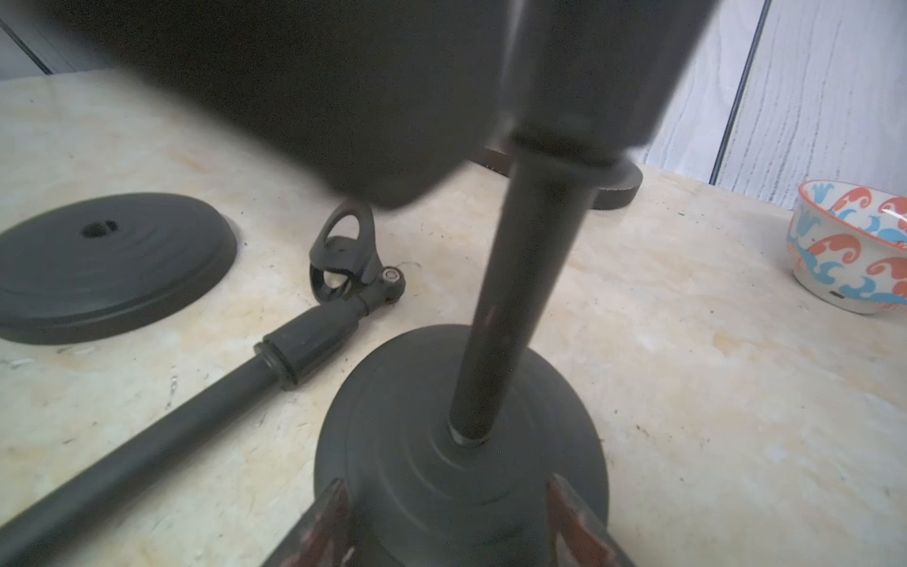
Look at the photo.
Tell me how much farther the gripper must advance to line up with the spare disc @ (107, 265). 9 centimetres
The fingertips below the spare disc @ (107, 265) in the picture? yes
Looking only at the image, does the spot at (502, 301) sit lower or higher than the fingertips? higher
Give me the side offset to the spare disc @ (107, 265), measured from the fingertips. 17 centimetres left
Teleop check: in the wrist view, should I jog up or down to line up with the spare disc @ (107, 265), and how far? 3 centimetres up
